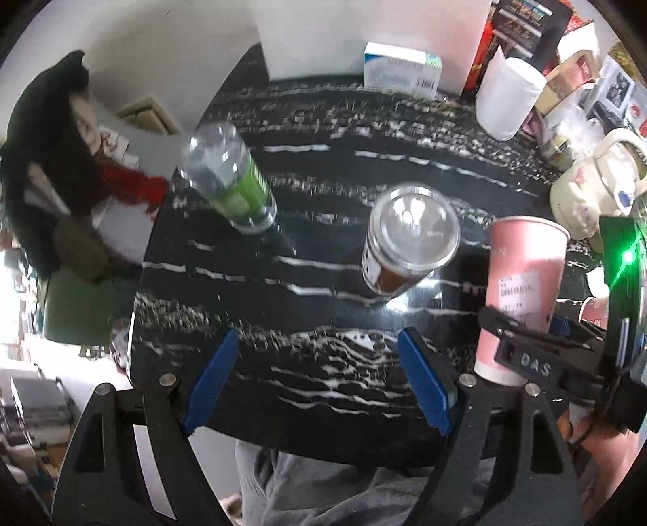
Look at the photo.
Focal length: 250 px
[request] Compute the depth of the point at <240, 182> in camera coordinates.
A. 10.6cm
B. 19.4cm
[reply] B.
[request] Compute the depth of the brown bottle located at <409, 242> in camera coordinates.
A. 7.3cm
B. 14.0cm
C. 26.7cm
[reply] B.
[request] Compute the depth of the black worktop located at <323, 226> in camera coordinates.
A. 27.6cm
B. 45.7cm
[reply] A.
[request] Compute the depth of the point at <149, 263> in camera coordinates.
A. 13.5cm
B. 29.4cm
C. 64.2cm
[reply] B.
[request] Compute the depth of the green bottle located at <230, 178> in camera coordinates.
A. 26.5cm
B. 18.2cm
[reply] B.
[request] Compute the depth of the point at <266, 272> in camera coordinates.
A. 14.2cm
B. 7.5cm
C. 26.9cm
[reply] C.
